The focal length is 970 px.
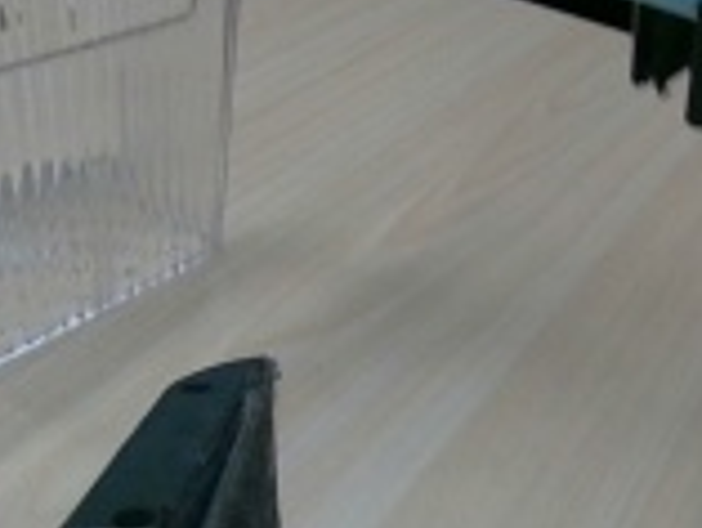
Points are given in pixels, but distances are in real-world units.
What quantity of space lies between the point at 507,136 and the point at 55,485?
25.6cm

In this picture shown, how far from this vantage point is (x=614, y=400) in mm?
285

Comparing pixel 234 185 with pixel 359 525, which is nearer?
pixel 359 525

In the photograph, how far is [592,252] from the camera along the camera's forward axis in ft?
1.163

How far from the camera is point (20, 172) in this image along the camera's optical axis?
253 millimetres

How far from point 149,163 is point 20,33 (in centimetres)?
8.2

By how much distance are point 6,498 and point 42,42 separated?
6.37 inches

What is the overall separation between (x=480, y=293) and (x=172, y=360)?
4.15 inches

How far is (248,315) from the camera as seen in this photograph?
1.005ft

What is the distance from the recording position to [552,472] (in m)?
0.259

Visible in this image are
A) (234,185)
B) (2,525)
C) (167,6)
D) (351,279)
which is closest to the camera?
(2,525)

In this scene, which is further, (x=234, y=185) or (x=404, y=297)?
(x=234, y=185)

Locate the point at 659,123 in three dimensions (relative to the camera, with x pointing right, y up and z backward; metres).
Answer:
(0.146, 0.066, -0.453)

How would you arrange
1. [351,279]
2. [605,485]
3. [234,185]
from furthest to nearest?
[234,185] → [351,279] → [605,485]

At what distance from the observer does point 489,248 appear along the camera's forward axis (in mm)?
350

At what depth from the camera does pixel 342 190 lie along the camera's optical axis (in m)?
0.375

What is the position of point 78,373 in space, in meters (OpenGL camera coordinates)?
(-0.076, -0.031, -0.278)

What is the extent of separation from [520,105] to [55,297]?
0.820ft

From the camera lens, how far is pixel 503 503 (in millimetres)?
248

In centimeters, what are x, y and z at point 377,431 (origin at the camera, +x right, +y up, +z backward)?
(0.8, -4.7, -26.8)

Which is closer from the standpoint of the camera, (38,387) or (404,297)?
(38,387)

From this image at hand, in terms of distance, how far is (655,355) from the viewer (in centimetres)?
30.5

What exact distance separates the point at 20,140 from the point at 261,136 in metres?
0.164
